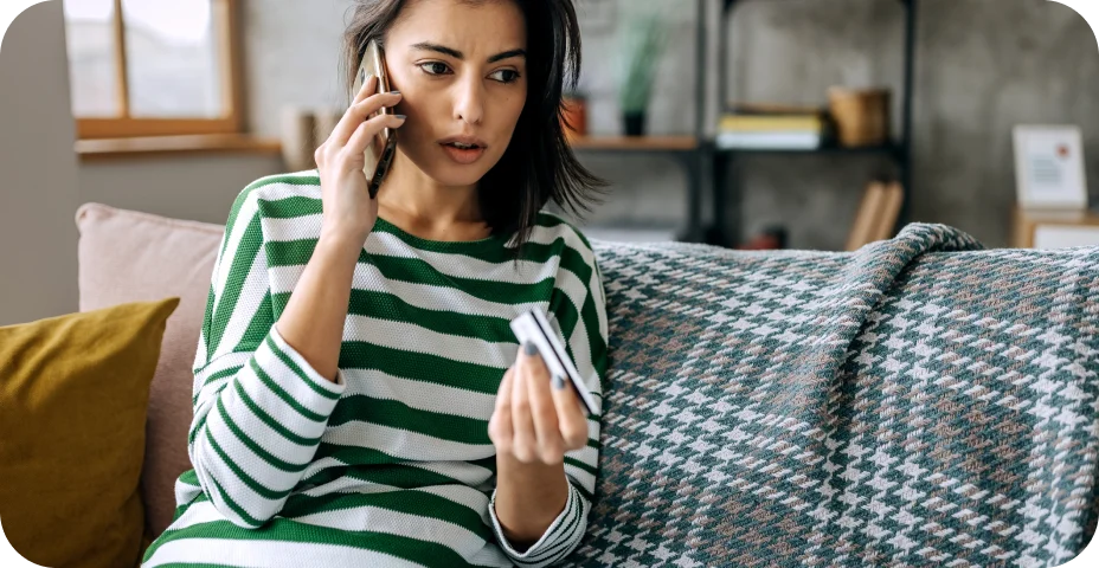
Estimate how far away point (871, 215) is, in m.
3.006
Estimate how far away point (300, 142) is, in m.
3.451
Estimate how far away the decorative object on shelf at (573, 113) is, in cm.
333.4
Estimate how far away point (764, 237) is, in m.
3.186
